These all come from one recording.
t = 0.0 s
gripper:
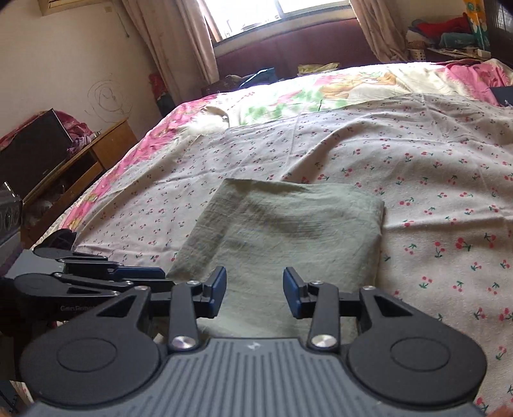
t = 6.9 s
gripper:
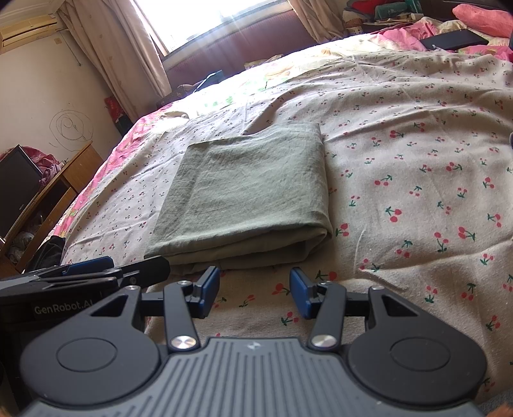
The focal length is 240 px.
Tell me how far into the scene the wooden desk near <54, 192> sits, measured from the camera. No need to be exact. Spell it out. One hundred eleven centimetres.
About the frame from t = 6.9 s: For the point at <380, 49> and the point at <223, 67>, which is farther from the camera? The point at <223, 67>.
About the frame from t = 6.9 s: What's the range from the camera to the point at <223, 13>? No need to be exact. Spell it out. One hundred sixty-seven centimetres.
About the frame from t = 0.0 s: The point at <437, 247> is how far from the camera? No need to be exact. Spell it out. Seventeen centimetres.
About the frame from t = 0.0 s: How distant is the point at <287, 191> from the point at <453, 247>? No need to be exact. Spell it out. Twenty centimetres.
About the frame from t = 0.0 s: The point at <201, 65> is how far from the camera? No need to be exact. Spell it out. One hundred eighty-three centimetres.
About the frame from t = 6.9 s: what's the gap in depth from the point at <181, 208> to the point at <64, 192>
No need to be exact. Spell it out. Ninety centimetres.
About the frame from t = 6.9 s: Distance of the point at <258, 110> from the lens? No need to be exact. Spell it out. Forty-seven centimetres.
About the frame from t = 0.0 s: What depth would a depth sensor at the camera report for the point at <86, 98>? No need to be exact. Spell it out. One hundred fifty centimetres.
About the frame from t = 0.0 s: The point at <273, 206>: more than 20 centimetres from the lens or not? Yes.
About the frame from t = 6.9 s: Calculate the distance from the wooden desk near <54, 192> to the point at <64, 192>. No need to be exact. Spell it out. Seven centimetres.
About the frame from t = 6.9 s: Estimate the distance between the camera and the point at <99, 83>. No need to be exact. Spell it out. One hundred ninety-four centimetres.
